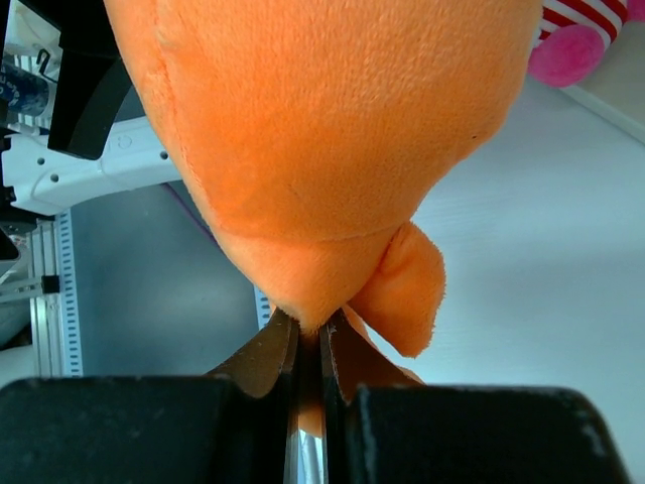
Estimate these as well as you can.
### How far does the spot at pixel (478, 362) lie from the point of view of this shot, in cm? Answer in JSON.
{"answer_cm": 38.3}

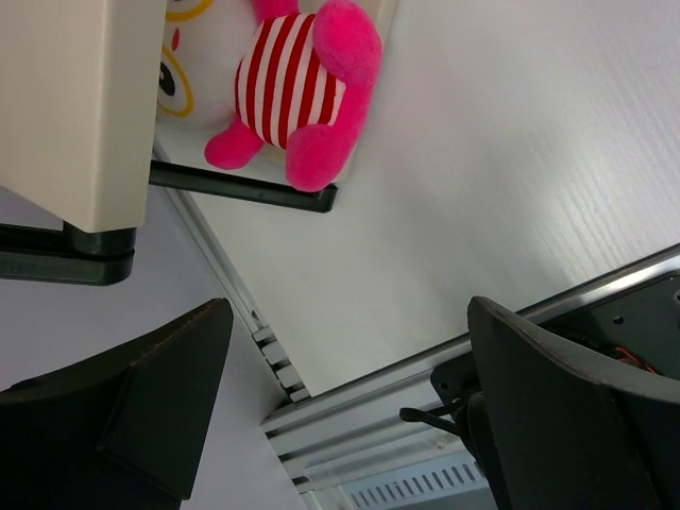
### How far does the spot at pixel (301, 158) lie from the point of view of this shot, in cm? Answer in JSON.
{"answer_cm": 24.8}

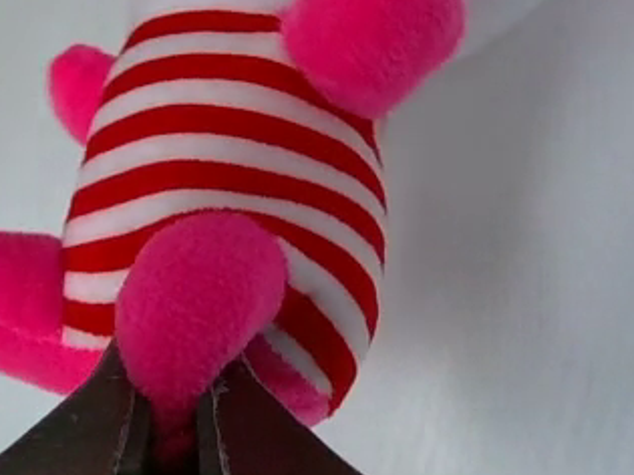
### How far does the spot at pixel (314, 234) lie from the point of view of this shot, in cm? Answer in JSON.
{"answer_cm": 14.6}

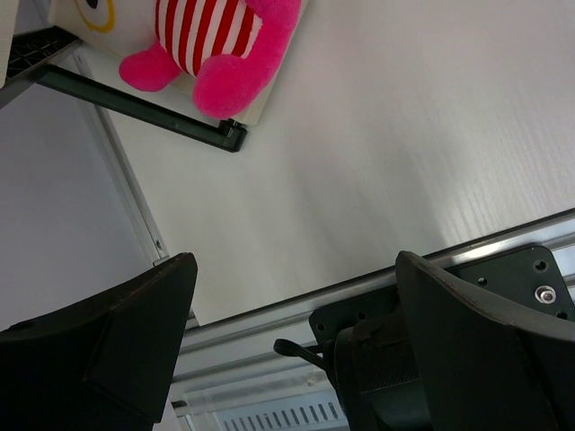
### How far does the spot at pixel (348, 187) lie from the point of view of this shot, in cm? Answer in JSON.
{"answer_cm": 30.0}

